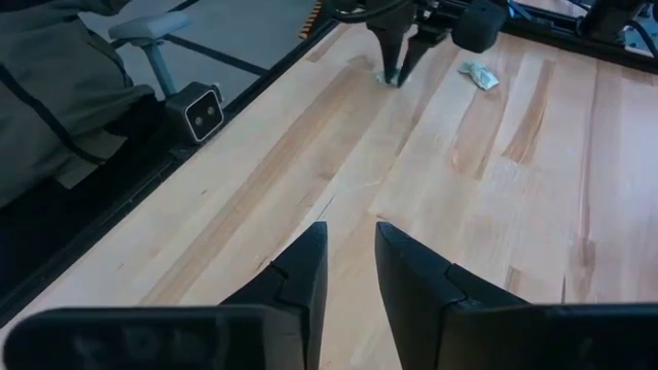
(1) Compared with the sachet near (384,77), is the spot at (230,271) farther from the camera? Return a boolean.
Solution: False
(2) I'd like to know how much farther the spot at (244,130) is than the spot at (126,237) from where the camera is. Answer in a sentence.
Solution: The spot at (244,130) is more remote from the camera than the spot at (126,237) by 0.086 metres.
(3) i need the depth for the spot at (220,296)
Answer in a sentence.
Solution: The spot at (220,296) has a depth from the camera of 0.262 metres.
